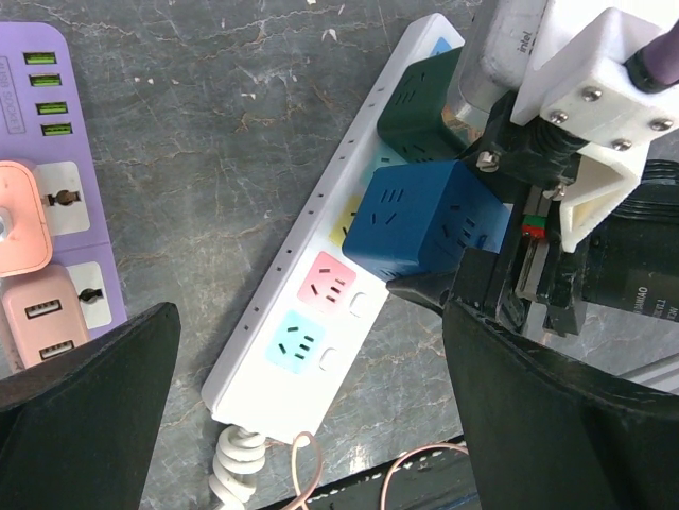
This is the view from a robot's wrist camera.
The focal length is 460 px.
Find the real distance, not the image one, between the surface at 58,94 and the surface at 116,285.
Looks like 3.7 in.
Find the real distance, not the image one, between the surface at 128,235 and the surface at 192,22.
Looks like 5.0 in.
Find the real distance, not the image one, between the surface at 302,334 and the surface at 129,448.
Looks like 7.3 in.
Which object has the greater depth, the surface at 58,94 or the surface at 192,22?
The surface at 192,22 is deeper.
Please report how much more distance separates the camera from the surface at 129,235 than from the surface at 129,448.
5.9 in more distance.
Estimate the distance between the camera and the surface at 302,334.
11.4 in, roughly.
